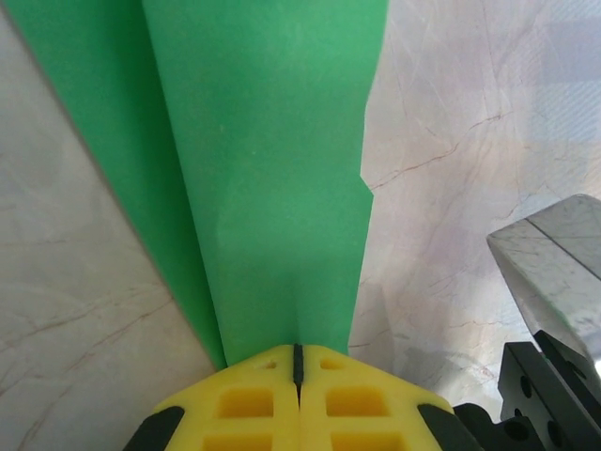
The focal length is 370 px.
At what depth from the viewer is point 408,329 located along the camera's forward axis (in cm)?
13.4

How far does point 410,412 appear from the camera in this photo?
0.200ft

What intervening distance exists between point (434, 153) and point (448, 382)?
11.2 centimetres

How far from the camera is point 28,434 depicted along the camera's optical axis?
5.8 centimetres

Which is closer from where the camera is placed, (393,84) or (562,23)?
(393,84)

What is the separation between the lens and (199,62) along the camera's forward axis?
0.207 feet

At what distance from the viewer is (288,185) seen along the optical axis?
0.083m

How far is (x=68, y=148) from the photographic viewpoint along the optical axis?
0.054 meters

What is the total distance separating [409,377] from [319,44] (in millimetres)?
124

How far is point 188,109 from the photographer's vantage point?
0.210 ft

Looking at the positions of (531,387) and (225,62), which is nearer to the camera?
(225,62)

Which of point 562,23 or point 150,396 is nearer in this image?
point 150,396

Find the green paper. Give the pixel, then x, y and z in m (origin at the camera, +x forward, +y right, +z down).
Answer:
[272, 188], at (0.080, -0.005, -0.008)

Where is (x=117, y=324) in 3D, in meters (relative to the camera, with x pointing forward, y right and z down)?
(0.064, -0.031, 0.017)

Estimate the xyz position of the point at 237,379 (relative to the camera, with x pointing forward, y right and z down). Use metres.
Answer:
(0.073, -0.011, 0.030)

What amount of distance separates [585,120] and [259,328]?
26.4 cm

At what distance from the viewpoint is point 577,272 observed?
0.211ft
